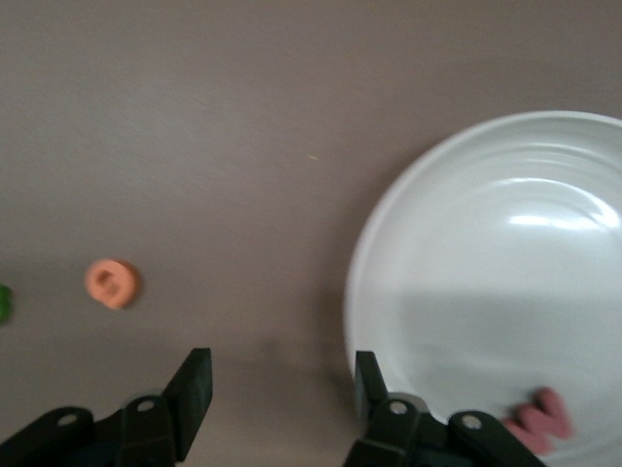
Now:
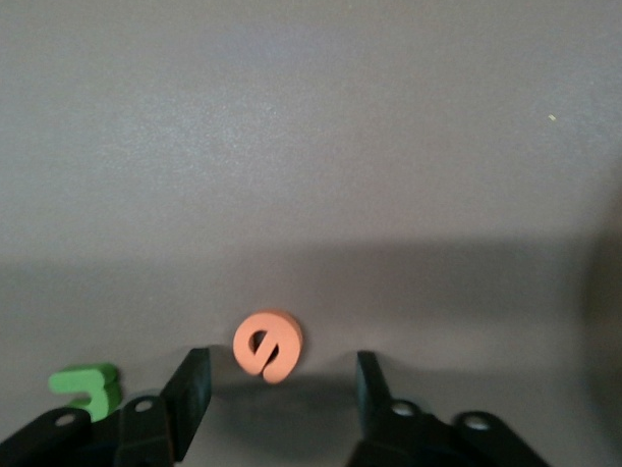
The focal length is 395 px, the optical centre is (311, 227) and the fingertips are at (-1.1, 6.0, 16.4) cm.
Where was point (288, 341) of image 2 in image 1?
[125, 282]
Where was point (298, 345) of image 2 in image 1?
[132, 286]
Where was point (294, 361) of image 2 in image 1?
[127, 296]
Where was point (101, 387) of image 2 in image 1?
out of view
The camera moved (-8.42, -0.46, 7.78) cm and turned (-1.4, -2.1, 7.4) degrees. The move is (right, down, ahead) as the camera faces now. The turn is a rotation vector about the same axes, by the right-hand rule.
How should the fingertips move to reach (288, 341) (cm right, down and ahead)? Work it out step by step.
In image 1: (125, 282)
Lens distortion: small
Without the rotation = (125, 282) rotated by (1.4, 2.1, -7.4) degrees = (151, 294)
Parallax in x = 151 − 288 = -137 px
Pixels from centre = 151 − 311 = -160 px
Depth = (focal length × move right − pixels from centre × move ahead) ÷ parallax = (395 × (-8.42) − (-160) × 7.78) ÷ (-137) = (-3325.9 − (-1244.8)) ÷ (-137) = -2081.1 ÷ (-137) = 15.2 cm
Right of the camera = (x − centre x) × depth ÷ focal length = (288 − 311) × 15.2 ÷ 395 = -0.9 cm
Down from the camera = (y − centre y) × depth ÷ focal length = (341 − 227) × 15.2 ÷ 395 = 4.4 cm
Offset = (right, down, depth) − fingertips = (-0.9, 4.4, 15.2) − (-1.1, 6.0, 16.4) = (0.2, -1.6, -1.2) cm
Is that point where the fingertips would close? maybe
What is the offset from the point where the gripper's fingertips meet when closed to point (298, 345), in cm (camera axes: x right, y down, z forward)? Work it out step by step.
In image 1: (132, 286)
Lens distortion: small
Without the rotation = (132, 286) rotated by (1.4, 2.1, -7.4) degrees = (158, 297)
Parallax in x = 158 − 298 = -140 px
Pixels from centre = 158 − 311 = -153 px
Depth = (focal length × move right − pixels from centre × move ahead) ÷ parallax = (395 × (-8.42) − (-153) × 7.78) ÷ (-140) = (-3325.9 − (-1190.34)) ÷ (-140) = -2135.56 ÷ (-140) = 15.3 cm
Right of the camera = (x − centre x) × depth ÷ focal length = (298 − 311) × 15.3 ÷ 395 = -0.5 cm
Down from the camera = (y − centre y) × depth ÷ focal length = (345 − 227) × 15.3 ÷ 395 = 4.6 cm
Offset = (right, down, depth) − fingertips = (-0.5, 4.6, 15.3) − (-1.1, 6.0, 16.4) = (0.6, -1.4, -1.1) cm
Is that point where the fingertips would close? maybe
